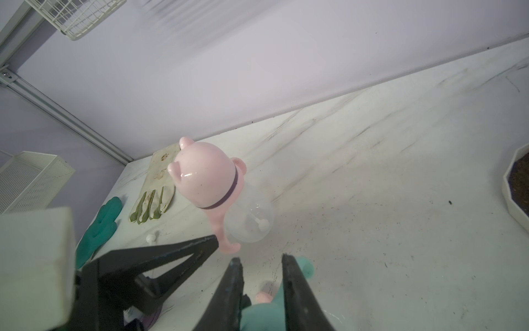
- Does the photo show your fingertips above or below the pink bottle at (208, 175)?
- below
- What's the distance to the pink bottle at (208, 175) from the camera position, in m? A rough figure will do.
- 0.20 m
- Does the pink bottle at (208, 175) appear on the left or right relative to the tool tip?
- left
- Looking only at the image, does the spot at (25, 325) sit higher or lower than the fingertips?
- lower
